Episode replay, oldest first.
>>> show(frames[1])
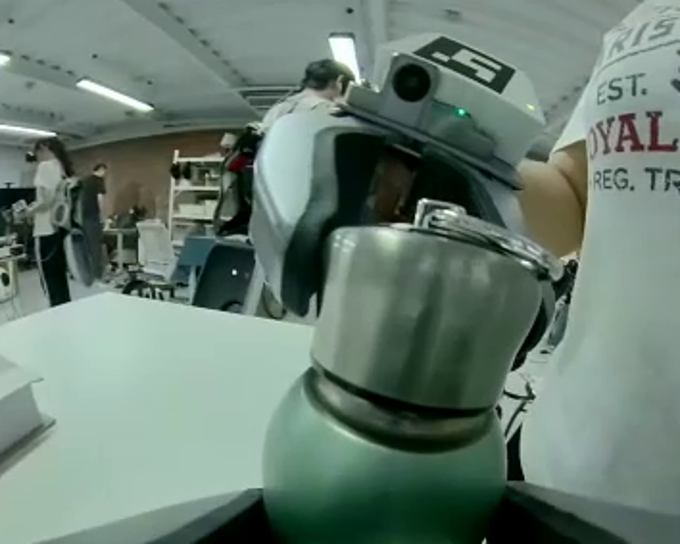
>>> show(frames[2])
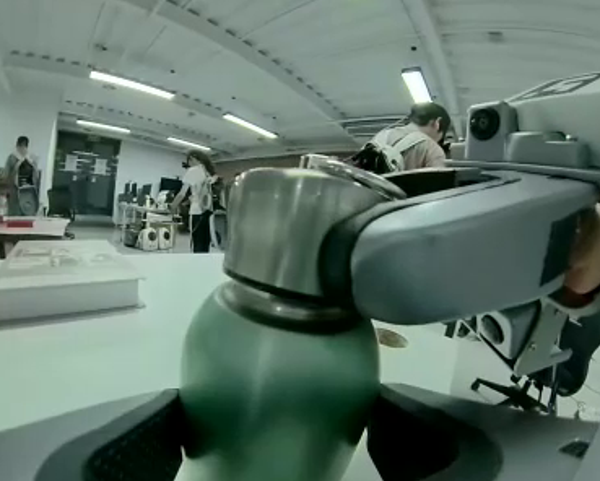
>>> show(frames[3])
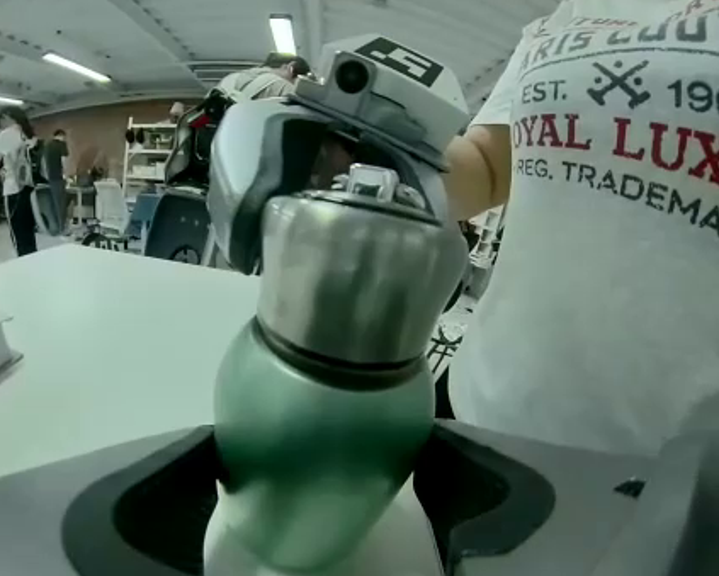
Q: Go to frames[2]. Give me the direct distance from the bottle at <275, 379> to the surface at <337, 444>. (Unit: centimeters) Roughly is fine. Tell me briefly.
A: That's roughly 4 cm.
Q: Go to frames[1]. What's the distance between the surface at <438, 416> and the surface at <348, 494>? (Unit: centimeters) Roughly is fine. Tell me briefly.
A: Somewhere around 3 cm.
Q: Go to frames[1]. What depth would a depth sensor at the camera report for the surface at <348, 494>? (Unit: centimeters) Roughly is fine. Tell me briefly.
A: I'd say 6 cm.
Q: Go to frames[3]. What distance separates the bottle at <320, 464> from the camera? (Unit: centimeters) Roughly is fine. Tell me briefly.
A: It's roughly 7 cm from the lens.
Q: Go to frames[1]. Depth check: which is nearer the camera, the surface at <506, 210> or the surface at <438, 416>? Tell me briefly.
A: the surface at <438, 416>
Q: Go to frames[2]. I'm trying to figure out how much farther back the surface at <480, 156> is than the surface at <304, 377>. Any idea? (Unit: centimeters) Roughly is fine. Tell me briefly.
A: Looks like 4 cm.
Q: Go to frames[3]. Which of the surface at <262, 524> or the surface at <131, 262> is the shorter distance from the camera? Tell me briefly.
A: It looks like the surface at <262, 524> is nearer.
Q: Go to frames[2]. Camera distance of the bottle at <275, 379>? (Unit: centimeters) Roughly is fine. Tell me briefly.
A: It's 7 cm away.
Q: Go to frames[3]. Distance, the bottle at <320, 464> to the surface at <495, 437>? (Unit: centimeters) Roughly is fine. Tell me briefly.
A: About 7 cm apart.
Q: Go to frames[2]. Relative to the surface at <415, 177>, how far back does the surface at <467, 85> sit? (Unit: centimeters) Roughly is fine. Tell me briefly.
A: Something like 235 cm.
